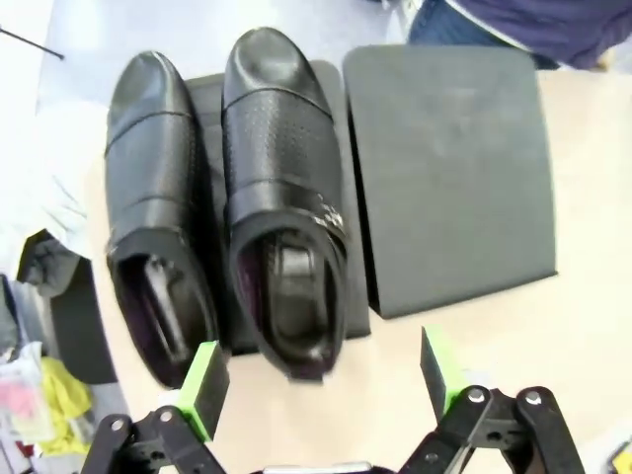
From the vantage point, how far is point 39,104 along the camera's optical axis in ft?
4.33

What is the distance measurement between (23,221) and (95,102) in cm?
98.5

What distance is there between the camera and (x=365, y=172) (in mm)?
303

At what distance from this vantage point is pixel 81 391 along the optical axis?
110.3cm

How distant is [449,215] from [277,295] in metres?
0.18

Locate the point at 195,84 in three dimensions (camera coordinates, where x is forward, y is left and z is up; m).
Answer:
(0.279, 0.108, 0.137)

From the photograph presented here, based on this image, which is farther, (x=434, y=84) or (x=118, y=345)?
(x=118, y=345)

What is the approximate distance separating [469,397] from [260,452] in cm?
35.3

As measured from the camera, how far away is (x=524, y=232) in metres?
0.33

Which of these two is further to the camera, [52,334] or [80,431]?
[52,334]

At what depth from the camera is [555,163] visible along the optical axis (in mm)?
419

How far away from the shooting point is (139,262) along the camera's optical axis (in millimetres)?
228

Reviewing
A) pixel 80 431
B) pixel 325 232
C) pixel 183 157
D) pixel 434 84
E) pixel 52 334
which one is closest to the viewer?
pixel 325 232

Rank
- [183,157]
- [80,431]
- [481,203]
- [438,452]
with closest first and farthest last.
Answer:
1. [438,452]
2. [183,157]
3. [481,203]
4. [80,431]

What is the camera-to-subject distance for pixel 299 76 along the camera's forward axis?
25.1 centimetres

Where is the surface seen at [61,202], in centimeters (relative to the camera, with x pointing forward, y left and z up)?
(65.5, 57.5, 8.8)

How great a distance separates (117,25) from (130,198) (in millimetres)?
1803

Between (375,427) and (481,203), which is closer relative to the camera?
(481,203)

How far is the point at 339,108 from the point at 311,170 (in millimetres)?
89

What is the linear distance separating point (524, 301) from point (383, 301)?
0.701ft

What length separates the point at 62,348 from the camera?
0.81 m

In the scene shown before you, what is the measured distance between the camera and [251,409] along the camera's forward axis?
367mm

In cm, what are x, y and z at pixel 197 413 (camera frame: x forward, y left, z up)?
(10.9, 4.2, -5.9)
